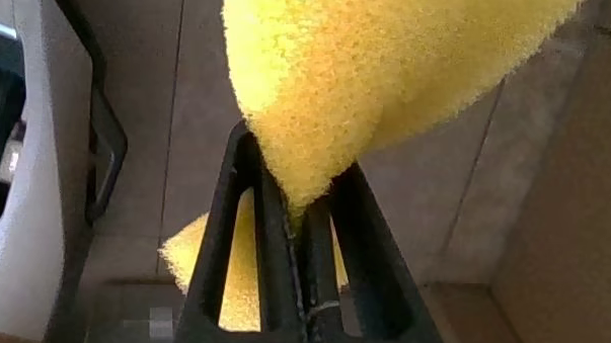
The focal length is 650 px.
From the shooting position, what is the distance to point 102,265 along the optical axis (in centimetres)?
120.8

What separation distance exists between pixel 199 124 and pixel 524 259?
2.141 ft

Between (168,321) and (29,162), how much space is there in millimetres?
436

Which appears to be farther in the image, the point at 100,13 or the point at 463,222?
the point at 463,222

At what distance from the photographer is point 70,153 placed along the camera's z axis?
896mm

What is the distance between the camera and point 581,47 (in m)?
1.135

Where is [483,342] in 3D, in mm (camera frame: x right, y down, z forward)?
(324, 316, 1256)

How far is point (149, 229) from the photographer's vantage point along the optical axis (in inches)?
47.15

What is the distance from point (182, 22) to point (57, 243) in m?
0.403

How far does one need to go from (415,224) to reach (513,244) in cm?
19.2

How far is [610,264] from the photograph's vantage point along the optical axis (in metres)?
1.058

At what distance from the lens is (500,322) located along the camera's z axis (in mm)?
1298

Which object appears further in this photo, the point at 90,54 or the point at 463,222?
the point at 463,222

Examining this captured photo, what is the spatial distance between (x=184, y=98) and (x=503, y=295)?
728 millimetres

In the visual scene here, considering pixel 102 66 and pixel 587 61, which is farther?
pixel 587 61

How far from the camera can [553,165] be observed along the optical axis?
47.20 inches

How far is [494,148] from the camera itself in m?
1.209

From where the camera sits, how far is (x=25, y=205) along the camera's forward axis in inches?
35.06

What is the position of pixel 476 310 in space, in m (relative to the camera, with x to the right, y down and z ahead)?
(0.328, 0.270, 1.321)

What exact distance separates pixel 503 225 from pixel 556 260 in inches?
5.60

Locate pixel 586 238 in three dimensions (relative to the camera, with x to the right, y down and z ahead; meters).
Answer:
(0.448, 0.108, 1.114)
